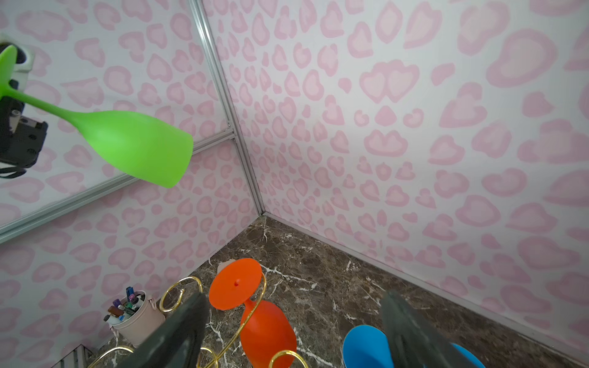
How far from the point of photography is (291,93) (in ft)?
2.022

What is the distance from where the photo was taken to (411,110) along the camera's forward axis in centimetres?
43.2

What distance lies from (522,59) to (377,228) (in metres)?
0.446

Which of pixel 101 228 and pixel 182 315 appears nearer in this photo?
pixel 182 315

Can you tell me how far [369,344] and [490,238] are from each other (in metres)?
0.332

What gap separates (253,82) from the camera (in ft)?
2.284

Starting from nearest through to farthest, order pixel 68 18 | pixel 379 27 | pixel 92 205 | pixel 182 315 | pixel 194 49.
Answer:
pixel 182 315 < pixel 379 27 < pixel 68 18 < pixel 92 205 < pixel 194 49

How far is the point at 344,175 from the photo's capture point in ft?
2.046

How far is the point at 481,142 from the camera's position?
1.246 ft

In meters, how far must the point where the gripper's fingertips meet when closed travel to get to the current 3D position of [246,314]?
0.212

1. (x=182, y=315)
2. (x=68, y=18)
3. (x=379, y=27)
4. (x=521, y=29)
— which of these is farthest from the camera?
(x=68, y=18)

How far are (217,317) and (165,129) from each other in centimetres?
55.8

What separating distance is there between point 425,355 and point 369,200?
55.8 cm

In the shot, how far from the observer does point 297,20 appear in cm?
50.9

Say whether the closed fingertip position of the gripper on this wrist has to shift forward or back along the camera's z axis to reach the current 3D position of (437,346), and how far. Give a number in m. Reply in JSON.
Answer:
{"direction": "back", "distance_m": 0.026}

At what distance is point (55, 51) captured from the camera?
500 millimetres

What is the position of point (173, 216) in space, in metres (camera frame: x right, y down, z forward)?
(-0.447, 0.112, 0.770)

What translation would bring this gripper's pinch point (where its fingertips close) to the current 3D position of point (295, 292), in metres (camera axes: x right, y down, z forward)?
(0.011, 0.258, 0.536)

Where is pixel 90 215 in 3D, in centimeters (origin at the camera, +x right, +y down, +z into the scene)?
(-59.6, 8.4, 60.4)

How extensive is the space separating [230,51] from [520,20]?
0.704m

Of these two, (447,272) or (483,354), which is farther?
(447,272)

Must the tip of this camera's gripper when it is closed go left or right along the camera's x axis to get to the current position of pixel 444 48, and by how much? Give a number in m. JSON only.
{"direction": "right", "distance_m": 0.266}

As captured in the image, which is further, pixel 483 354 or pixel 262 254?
pixel 262 254

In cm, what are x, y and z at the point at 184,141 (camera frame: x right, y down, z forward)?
(-15.4, -5.7, 29.2)

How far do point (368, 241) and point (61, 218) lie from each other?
2.928 ft

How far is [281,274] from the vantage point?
697 mm

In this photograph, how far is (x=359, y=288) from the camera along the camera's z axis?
0.601 metres
